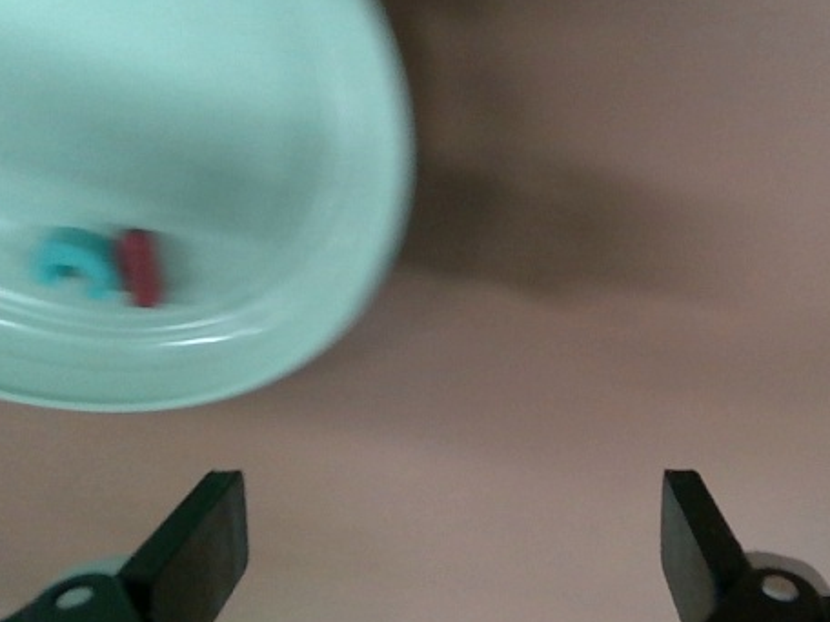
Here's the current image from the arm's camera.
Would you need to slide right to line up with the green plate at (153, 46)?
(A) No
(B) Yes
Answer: A
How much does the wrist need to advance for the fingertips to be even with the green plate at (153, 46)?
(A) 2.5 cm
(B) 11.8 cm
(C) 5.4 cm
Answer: A
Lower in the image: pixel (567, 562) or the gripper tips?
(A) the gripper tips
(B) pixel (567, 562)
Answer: B
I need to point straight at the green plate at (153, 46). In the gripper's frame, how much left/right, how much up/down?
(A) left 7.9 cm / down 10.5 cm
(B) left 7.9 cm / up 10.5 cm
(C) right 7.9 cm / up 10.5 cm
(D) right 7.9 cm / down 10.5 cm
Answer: B
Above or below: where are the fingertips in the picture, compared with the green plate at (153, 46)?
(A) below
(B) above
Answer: A
